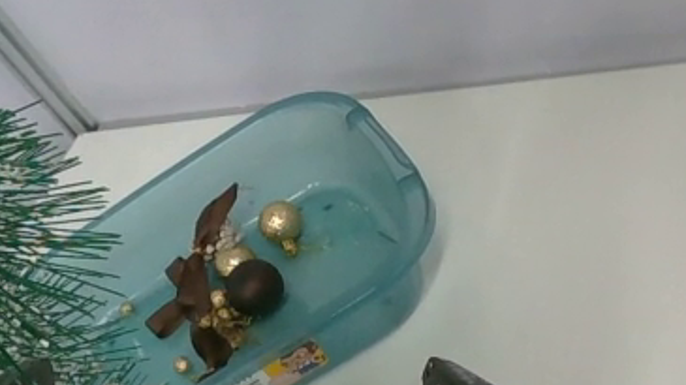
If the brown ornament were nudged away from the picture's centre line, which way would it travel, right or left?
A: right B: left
B
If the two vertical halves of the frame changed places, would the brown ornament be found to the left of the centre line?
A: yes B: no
B
